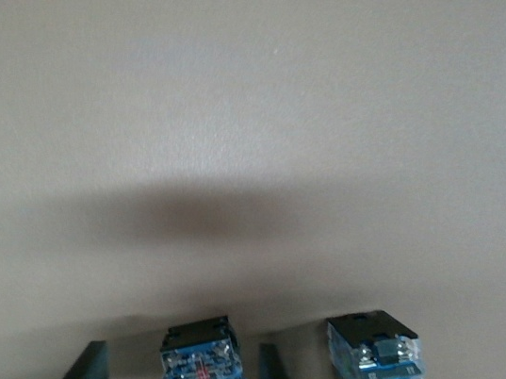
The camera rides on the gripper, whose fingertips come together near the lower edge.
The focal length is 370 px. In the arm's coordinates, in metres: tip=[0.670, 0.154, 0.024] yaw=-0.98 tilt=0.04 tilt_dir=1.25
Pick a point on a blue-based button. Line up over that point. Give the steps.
Blue-based button: pixel (201, 370)
Spot straight below the gripper: (185, 360)
Error right in the image ≈ 0.007 m
Error up in the image ≈ -0.004 m
Image right, in the arm's axes = (cos(yaw), sin(yaw)) = (cos(-0.98), sin(-0.98)) = (0.557, -0.830)
Image up, in the arm's axes = (-sin(yaw), cos(yaw)) = (0.830, 0.557)
Move = error right × image right + error up × image up = 0.007 × (0.557, -0.830) + (-0.004) × (0.830, 0.557) = (0.001, -0.008) m
New position = tip + move = (0.670, 0.154) + (0.001, -0.008) = (0.671, 0.146) m
Length of the move = √(0.001² + (-0.008)²) = 0.008 m
Already lined up (within 0.02 m)? 0.008 < 0.02, so yes
